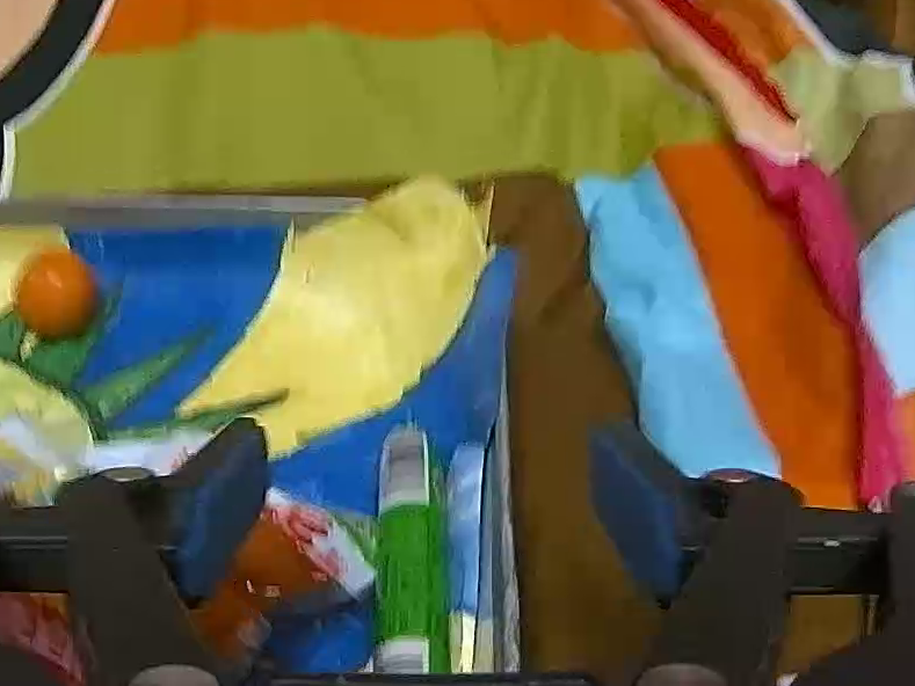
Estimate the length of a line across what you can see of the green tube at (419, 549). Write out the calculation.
Physical size ≈ 1.8 cm
Edges: (375, 549), (447, 549)
Apparent size = 447 - 375 = 72 px
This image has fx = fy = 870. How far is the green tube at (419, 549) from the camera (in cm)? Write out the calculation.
Distance = focal length · physical size / apparent size = 870 · 1.8 / 72 = 21.8 cm
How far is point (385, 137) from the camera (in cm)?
36.9
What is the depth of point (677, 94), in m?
0.379
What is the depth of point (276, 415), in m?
0.281
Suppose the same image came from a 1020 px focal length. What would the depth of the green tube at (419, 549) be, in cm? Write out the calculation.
Distance = focal length · physical size / apparent size = 1020 · 1.8 / 72 = 25.5 cm
